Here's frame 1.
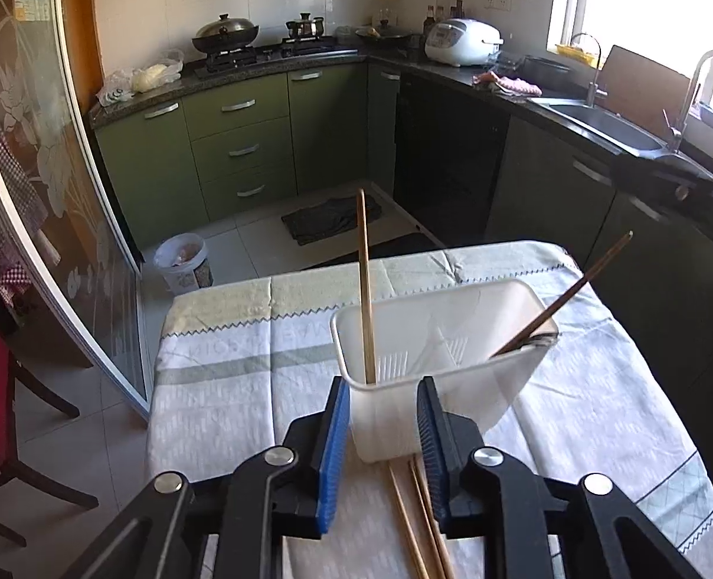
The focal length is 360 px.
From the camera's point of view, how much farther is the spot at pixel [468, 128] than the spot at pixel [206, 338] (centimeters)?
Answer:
70.0 cm.
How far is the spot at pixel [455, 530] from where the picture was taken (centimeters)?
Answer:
6.2 cm.
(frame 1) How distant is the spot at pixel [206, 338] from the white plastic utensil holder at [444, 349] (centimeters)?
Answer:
28.9 cm.
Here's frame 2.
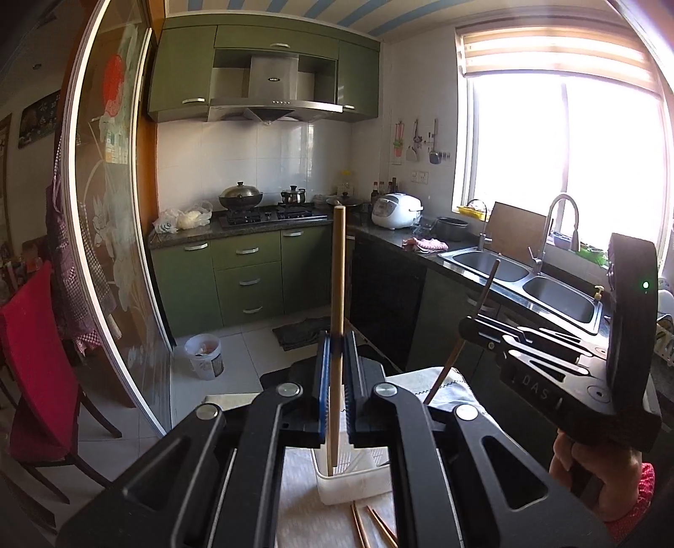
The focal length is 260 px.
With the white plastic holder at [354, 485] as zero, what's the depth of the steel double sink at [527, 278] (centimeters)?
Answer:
69.5 cm.
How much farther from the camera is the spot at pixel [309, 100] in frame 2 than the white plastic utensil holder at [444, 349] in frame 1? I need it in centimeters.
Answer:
159.4 cm.
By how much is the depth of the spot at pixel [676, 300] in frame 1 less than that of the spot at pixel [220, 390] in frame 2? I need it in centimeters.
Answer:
67.9 cm.
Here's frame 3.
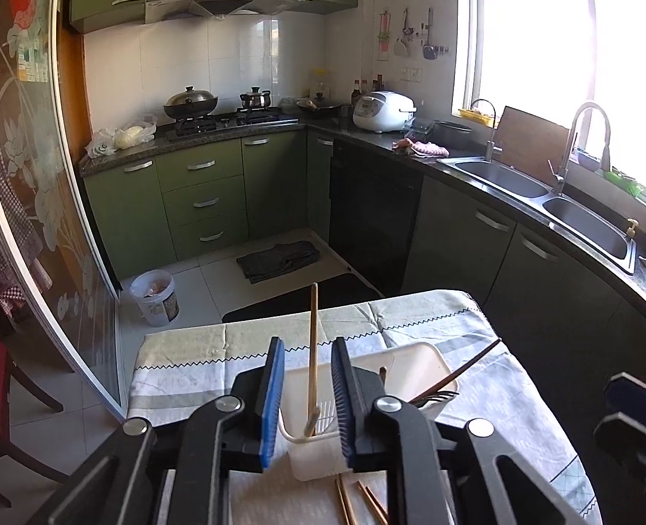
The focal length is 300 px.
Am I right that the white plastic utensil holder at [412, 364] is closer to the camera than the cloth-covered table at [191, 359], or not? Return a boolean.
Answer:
True
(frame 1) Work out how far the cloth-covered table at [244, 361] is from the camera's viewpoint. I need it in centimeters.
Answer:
39.0 cm.
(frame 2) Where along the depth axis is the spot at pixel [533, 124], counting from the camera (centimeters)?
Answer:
96.1 cm.
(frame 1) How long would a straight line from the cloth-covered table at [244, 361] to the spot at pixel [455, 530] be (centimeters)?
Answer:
36.0 cm.
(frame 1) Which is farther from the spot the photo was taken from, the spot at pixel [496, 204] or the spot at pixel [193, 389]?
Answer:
The spot at pixel [496, 204].
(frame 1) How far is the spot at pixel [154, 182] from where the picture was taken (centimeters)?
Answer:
139.7 cm.
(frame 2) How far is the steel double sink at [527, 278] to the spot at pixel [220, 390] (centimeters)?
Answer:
171.0 cm.
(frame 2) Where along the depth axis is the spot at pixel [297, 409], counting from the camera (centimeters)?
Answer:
7.5 cm.
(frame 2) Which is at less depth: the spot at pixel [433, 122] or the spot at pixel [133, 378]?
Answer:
The spot at pixel [133, 378].
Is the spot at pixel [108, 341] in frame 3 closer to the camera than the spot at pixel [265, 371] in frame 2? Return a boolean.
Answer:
True
